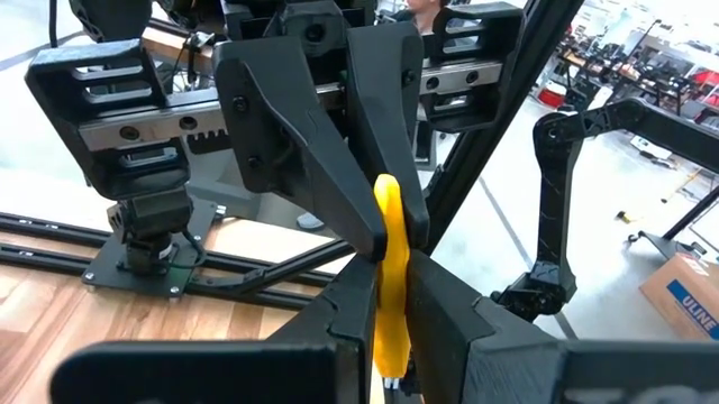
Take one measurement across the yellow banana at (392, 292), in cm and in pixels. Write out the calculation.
True size ≈ 6.0 cm
Endpoints: (392, 175), (392, 378)
Apparent size = 378 - 175 = 203 px
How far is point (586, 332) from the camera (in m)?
2.173
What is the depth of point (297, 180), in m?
0.131
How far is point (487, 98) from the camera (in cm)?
16.7
